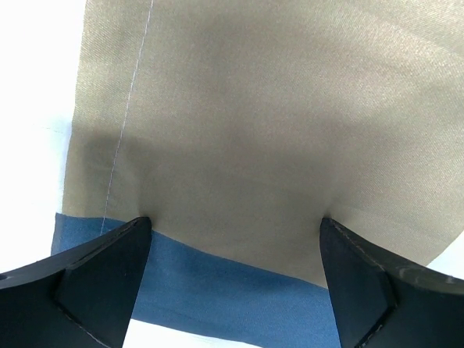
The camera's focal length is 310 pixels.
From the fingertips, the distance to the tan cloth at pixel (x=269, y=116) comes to 5.6 centimeters.
